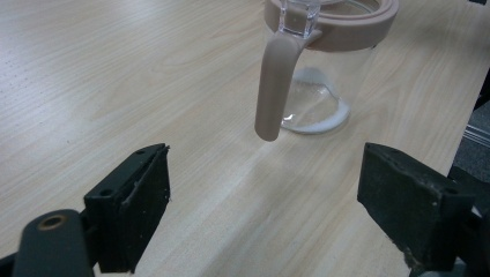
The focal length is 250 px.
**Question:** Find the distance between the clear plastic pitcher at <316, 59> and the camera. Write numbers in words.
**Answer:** fifteen centimetres

